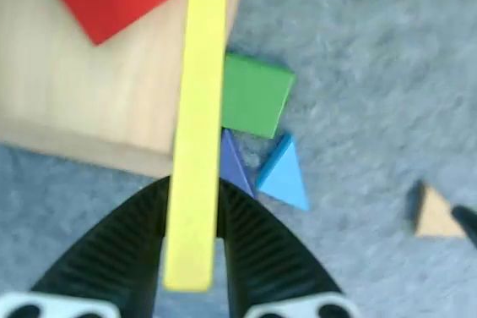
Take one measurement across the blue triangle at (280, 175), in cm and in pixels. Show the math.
True size ~ 2.5 cm
Edges: (254, 181), (300, 171)
Size in pixels = sqrt((300 - 254)**2 + (181 - 171)**2) = 47 px
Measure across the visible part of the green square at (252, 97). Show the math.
True size ~ 3.7 cm
Edges: (243, 132), (262, 60)
Size in pixels = sqrt((262 - 243)**2 + (132 - 60)**2) = 74 px
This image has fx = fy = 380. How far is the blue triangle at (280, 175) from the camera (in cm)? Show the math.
Depth = focal length * true size / size in pixels = 380 * 2.5 / 47 = 20.2 cm
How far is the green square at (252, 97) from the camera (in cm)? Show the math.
Depth = focal length * true size / size in pixels = 380 * 3.7 / 74 = 19.0 cm
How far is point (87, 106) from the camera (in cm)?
19.6
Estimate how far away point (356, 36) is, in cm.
18.1
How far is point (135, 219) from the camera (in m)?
0.10
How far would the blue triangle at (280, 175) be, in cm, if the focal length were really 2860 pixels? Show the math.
Depth = focal length * true size / size in pixels = 2860 * 2.5 / 47 = 152.1 cm
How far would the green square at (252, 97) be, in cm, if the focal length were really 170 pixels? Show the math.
Depth = focal length * true size / size in pixels = 170 * 3.7 / 74 = 8.5 cm
